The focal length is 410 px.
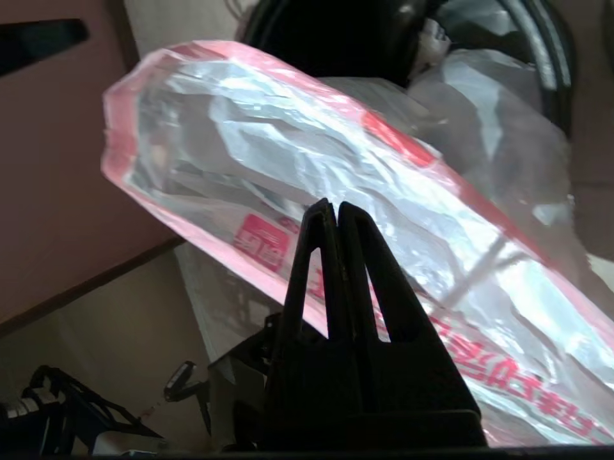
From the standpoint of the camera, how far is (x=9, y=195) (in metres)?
0.72

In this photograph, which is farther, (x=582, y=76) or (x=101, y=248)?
(x=101, y=248)

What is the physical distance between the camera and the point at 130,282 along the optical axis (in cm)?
96.7

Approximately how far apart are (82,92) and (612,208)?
878 mm

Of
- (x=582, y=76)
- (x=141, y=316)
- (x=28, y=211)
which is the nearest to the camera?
(x=582, y=76)

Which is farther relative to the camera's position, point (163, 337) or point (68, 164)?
point (163, 337)

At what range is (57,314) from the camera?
0.84m

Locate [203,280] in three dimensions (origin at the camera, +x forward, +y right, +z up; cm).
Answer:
(107.8, -27.3, -13.0)

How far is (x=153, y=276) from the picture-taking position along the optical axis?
102.3 centimetres

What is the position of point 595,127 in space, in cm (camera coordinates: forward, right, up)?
(43.5, 30.3, 10.8)

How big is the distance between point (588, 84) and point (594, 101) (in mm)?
19

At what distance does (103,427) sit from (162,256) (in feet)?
1.79

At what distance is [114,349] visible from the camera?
951 mm

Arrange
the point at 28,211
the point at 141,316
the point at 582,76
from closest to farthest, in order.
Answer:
the point at 582,76 < the point at 28,211 < the point at 141,316

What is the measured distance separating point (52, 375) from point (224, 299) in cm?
45.5

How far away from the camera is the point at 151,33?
2.614 ft

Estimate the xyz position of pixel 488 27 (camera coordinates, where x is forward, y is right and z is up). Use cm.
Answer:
(44.7, 19.5, 22.0)

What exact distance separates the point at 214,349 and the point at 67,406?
0.59 m

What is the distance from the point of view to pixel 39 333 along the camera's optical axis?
0.81m

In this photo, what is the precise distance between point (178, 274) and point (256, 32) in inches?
34.63

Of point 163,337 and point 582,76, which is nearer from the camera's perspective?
point 582,76

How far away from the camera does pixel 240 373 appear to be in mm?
608

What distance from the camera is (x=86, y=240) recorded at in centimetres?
84.0
